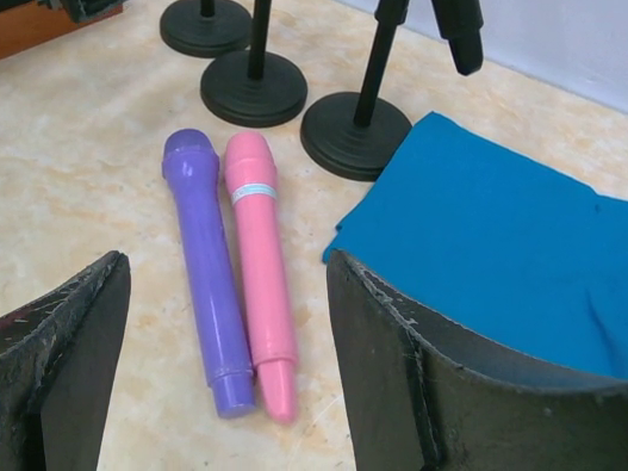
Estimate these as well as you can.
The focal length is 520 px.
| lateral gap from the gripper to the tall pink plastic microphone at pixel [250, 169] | right 1.2 centimeters |
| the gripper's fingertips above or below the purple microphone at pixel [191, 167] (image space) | below |
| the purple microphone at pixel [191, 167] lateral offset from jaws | left 3.7 centimeters |
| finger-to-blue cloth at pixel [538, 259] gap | 35.8 centimeters |
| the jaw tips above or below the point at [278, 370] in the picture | above |
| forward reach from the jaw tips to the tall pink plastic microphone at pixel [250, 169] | 20.3 centimeters |
